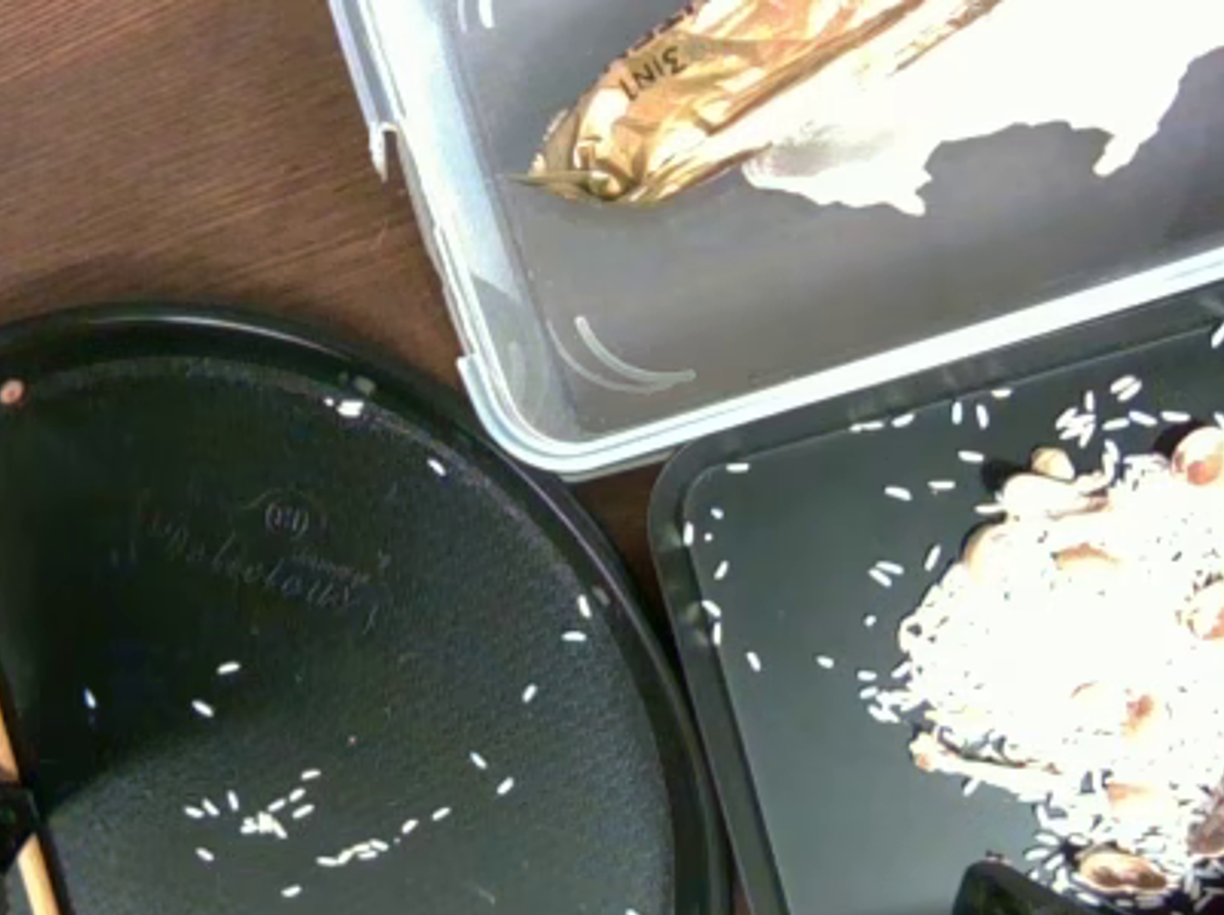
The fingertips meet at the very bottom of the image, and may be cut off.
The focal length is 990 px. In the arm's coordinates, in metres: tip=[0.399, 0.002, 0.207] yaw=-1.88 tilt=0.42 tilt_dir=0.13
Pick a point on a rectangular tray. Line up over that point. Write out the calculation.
Rectangular tray: pixel (679, 318)
Spot straight below the gripper: (603, 629)
Gap right in the image ≈ 0.021 m
Gap up in the image ≈ 0.092 m
Image right, in the arm's axes = (cos(yaw), sin(yaw)) = (cos(-1.88), sin(-1.88)) = (-0.304, -0.953)
Image up, in the arm's axes = (-sin(yaw), cos(yaw)) = (0.953, -0.304)
Move = gap right × image right + gap up × image up = 0.021 × (-0.304, -0.953) + 0.092 × (0.953, -0.304) = (0.081, -0.048) m
New position = tip + move = (0.399, 0.002) + (0.081, -0.048) = (0.480, -0.046) m
Distance to move = √(0.081² + (-0.048)²) = 0.094 m
Lined up before the move (within 0.02 m)? 0.094 ≥ 0.02, so no
